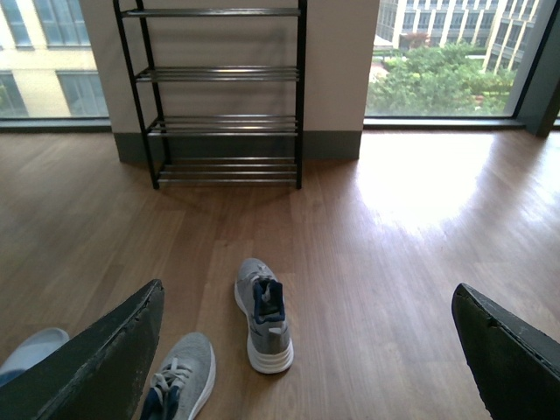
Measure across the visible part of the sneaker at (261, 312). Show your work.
Actual span: about 23.1 cm
Edges: (253, 258), (272, 373)
Span in pixels = sqrt((272 - 253)^2 + (373 - 258)^2) = 117 px
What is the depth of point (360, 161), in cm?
129.7
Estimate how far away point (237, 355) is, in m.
0.644
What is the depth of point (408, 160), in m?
1.302
